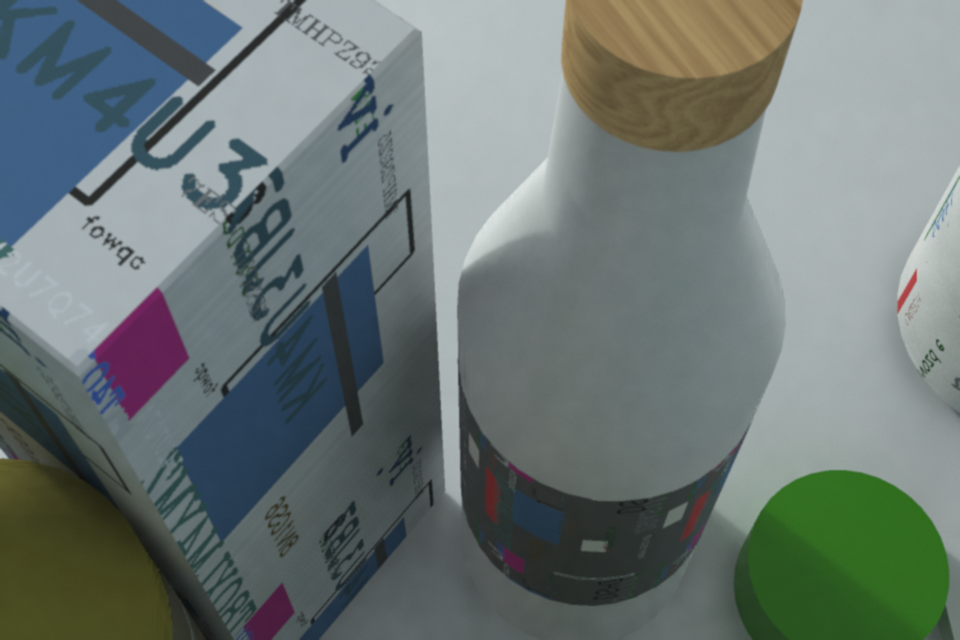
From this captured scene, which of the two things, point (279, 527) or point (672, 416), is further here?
point (279, 527)

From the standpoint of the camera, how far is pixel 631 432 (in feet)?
0.847

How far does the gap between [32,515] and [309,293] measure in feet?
0.192

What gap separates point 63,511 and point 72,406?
0.043 meters

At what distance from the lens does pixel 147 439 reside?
0.227 metres

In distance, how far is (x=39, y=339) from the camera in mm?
199

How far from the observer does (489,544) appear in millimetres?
345

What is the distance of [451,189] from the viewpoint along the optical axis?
0.446 m

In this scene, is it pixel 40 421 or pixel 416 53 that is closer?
pixel 416 53

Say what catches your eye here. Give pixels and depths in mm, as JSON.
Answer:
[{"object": "bottle", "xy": [620, 317], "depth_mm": 239}]

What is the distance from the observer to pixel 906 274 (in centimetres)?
41.7

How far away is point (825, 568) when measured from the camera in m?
0.373

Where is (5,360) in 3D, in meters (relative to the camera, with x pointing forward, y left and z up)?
(0.232, 0.073, -0.006)

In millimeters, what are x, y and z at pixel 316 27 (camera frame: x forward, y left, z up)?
(220, 24, 43)

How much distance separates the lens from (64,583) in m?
0.246

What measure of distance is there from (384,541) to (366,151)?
0.173 metres

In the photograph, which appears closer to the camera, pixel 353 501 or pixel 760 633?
pixel 353 501

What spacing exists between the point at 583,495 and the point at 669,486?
1.6 centimetres
